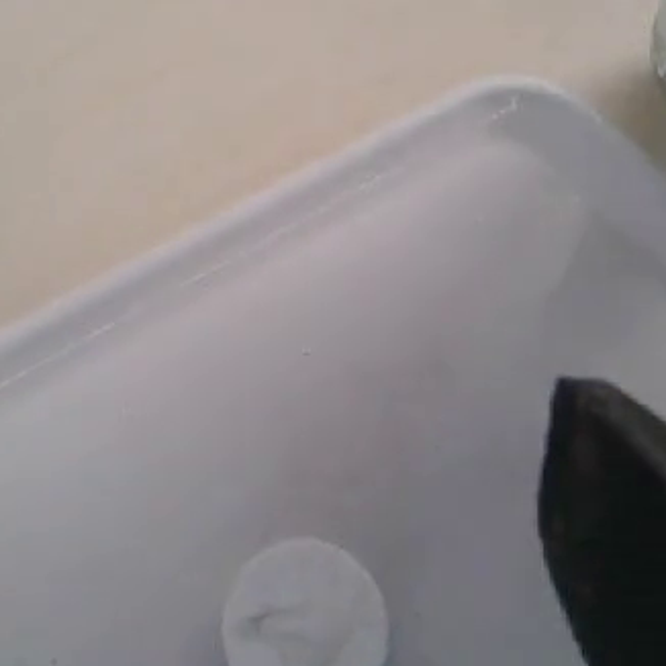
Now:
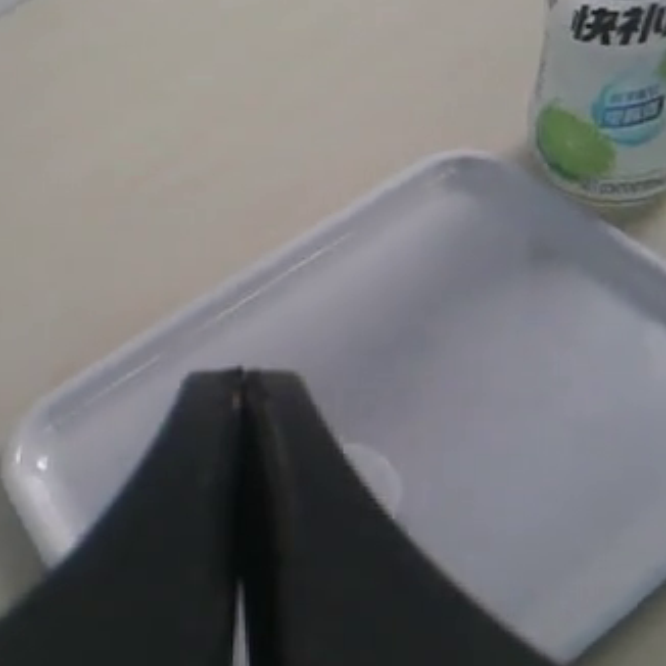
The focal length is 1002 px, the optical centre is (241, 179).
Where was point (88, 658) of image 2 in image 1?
on the gripper
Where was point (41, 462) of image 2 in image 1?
out of view
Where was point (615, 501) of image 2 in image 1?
out of view
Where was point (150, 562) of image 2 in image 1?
on the gripper
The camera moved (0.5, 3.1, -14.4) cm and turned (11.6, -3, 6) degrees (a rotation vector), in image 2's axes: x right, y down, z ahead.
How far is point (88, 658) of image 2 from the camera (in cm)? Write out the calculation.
In image 1: it moves with the camera, so can't triangulate
Depth ≈ 6.4 cm
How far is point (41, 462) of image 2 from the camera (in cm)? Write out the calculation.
In image 1: out of view, so can't triangulate
Depth ≈ 40.4 cm
